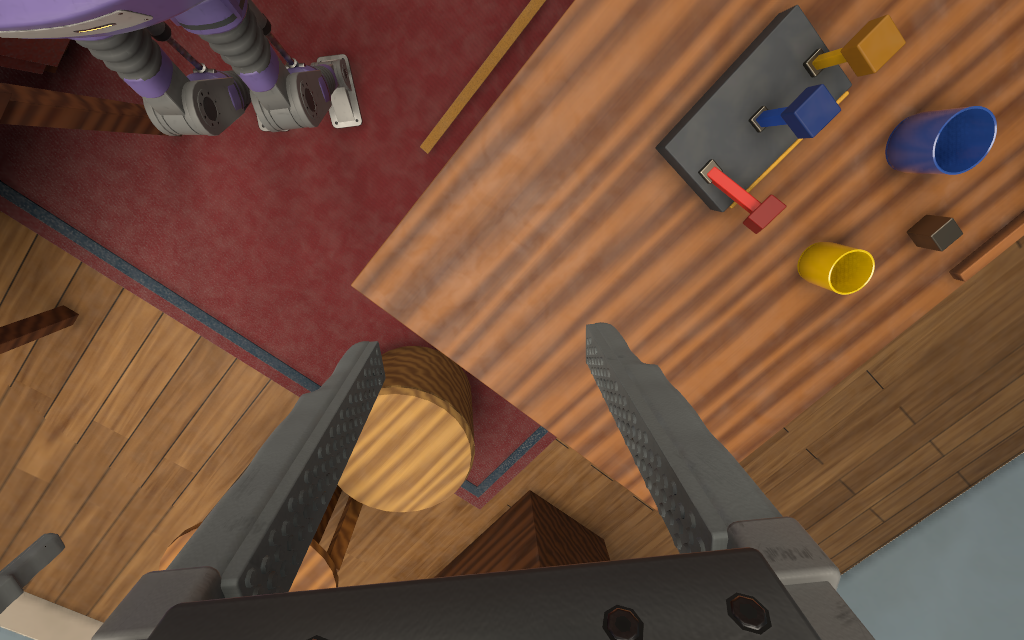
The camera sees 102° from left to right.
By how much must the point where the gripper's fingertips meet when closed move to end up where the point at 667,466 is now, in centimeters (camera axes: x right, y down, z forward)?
(4.5, 1.9, -7.6)

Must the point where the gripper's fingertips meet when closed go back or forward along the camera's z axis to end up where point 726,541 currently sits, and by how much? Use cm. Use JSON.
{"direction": "back", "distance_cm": 9.4}

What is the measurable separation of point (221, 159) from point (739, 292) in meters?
1.384

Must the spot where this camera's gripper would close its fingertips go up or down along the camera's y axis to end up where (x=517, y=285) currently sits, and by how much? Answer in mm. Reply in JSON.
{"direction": "up", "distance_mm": 62}

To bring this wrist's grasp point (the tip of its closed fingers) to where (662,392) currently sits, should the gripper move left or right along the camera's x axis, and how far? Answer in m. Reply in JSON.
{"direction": "right", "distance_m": 0.052}

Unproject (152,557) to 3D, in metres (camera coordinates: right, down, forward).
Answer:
(-1.501, 0.991, 1.749)

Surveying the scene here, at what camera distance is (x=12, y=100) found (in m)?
0.735

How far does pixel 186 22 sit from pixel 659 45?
0.667m

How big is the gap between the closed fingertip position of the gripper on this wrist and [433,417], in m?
1.063

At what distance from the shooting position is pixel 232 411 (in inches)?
60.03

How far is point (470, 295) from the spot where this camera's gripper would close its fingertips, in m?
0.443

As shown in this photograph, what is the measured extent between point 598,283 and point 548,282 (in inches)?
2.89

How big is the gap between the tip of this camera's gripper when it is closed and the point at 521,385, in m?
0.505

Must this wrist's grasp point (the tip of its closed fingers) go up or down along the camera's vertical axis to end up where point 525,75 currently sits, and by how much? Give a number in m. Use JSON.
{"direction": "up", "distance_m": 0.309}

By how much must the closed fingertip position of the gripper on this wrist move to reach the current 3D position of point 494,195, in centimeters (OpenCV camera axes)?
(-1.2, -17.8, 39.0)

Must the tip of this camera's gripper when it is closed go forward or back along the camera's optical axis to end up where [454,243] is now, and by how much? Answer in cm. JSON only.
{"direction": "forward", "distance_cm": 40.9}

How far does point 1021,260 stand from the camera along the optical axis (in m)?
1.492

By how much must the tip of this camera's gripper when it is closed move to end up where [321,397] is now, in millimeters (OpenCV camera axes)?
(-45, 10, -44)

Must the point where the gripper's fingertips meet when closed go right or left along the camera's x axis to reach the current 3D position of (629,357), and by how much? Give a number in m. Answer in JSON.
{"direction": "right", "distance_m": 0.049}

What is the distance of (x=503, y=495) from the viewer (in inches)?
68.46
